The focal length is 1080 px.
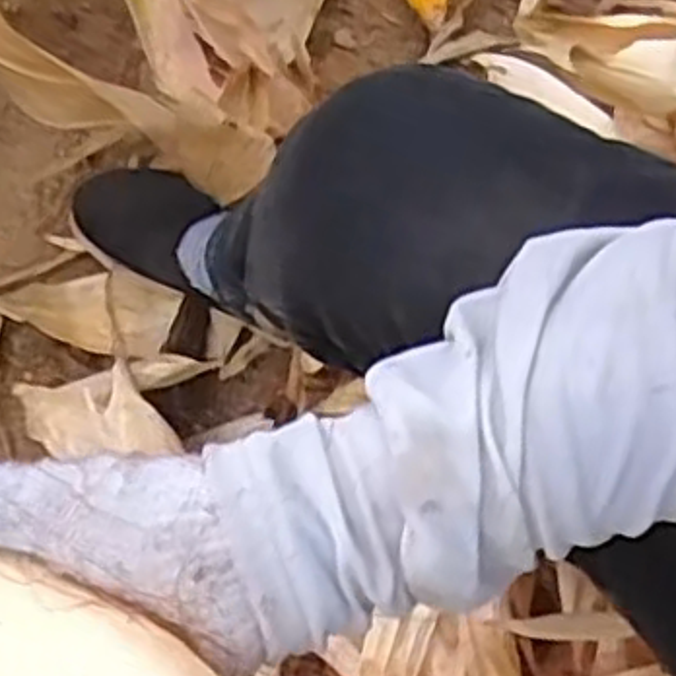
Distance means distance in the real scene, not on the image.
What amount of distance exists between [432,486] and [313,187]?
0.435ft

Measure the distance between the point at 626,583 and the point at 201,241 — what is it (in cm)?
46.5

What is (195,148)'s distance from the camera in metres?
0.76

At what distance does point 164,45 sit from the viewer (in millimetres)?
852

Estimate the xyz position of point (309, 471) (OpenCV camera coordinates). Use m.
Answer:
(-0.009, 0.042, 0.360)

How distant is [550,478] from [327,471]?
0.07 m

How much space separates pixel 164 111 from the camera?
0.76 meters

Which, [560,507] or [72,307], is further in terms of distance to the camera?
[72,307]

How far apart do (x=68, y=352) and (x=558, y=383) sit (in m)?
0.63

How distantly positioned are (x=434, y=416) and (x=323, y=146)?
0.12 meters

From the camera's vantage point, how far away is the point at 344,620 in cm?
37.2

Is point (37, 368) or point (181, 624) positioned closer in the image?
point (181, 624)

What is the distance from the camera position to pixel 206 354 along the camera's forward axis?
882 mm

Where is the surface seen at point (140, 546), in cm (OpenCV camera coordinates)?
(-6.0, 6.3, 34.9)

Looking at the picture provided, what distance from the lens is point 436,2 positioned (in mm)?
955

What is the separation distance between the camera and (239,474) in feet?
1.19

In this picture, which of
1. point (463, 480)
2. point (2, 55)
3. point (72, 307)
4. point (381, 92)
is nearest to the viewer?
point (463, 480)

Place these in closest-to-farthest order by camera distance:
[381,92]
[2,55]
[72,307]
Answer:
[381,92] < [2,55] < [72,307]

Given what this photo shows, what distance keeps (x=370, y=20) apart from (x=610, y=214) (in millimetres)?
613

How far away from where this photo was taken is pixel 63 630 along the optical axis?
336 mm

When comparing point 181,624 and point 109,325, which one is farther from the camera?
point 109,325

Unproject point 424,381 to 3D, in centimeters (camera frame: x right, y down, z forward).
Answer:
(2.9, 1.4, 37.1)

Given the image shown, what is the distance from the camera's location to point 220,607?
13.96 inches
